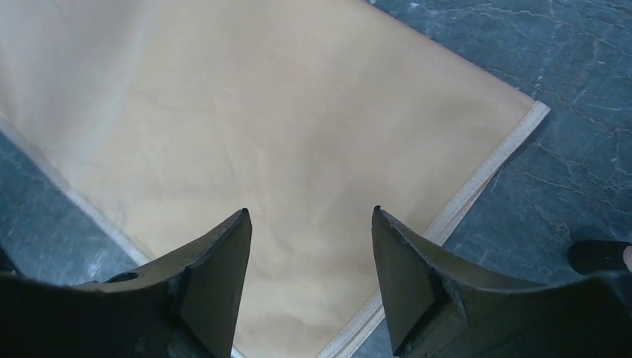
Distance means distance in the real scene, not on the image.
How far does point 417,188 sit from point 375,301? 3.0 inches
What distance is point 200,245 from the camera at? 3.9 inches
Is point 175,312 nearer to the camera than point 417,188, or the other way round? Point 175,312
